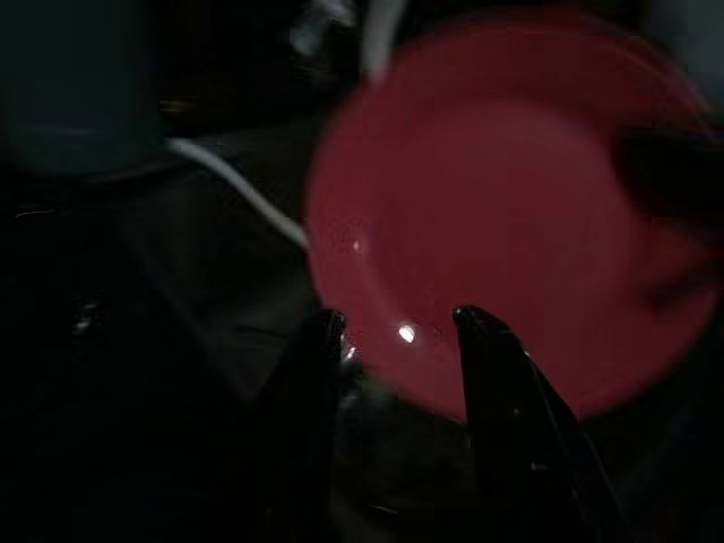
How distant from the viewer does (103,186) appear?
324mm

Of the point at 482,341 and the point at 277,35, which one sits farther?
the point at 277,35

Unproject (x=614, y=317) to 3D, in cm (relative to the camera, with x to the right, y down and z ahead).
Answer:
(10.9, 2.3, 20.1)

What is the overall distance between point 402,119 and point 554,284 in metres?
0.11

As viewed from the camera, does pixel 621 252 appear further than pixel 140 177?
No

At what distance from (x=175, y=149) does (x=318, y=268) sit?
7.25 inches

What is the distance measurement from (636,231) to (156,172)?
0.33 metres

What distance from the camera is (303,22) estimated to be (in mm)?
487

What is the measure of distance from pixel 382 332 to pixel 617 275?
124 millimetres

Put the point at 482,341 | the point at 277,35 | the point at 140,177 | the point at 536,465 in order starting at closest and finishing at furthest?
1. the point at 536,465
2. the point at 482,341
3. the point at 140,177
4. the point at 277,35

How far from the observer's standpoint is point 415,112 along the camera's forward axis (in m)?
0.24

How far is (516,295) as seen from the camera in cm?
21.4

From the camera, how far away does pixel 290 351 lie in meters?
0.09

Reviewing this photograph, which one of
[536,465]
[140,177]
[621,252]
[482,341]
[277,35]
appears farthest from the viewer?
[277,35]

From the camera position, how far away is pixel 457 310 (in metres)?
0.11

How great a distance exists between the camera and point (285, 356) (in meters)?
0.09

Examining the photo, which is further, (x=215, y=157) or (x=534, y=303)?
(x=215, y=157)

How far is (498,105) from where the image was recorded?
223 millimetres

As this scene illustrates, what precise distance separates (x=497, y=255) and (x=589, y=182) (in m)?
0.05

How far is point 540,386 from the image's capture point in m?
0.08

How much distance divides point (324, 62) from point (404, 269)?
33.7 centimetres

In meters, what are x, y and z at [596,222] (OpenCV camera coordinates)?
(0.104, -0.019, 0.207)

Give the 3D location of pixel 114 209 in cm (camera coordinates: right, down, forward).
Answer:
(-17.1, -3.8, 31.6)
